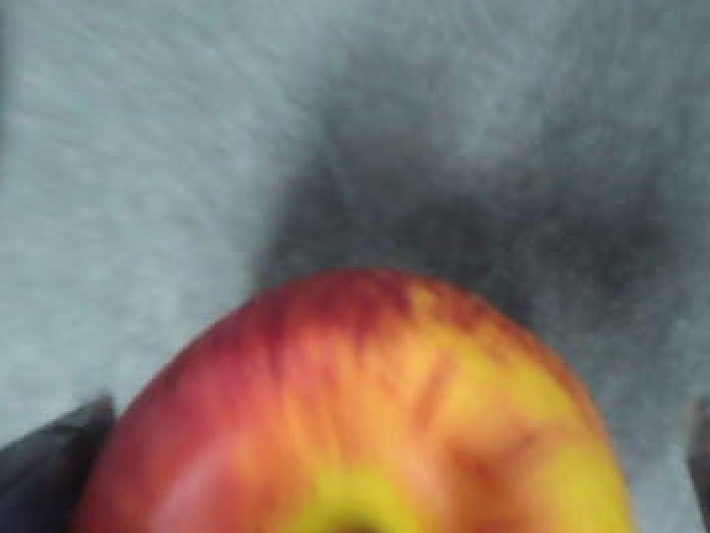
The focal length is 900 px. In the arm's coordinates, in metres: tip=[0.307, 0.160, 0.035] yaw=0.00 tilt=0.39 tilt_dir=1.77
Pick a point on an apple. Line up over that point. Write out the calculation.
Apple: at (365, 476)
Going straight down, the gripper lands at: (406, 422)
Offset right in the image ≈ -0.002 m
Offset up in the image ≈ 0.001 m
Image right, in the arm's axes = (cos(yaw), sin(yaw)) = (cos(0.00), sin(0.00)) = (1.000, 0.000)
Image up, in the arm's axes = (-sin(yaw), cos(yaw)) = (0.000, 1.000)
Move = offset right × image right + offset up × image up = -0.002 × (1.000, 0.000) + 0.001 × (0.000, 1.000) = (-0.002, 0.001) m
New position = tip + move = (0.307, 0.160) + (-0.002, 0.001) = (0.305, 0.161) m
Length of the move = √((-0.002)² + 0.001²) = 0.002 m
Lined up to begin with (within 0.02 m)? 0.002 < 0.02, so yes
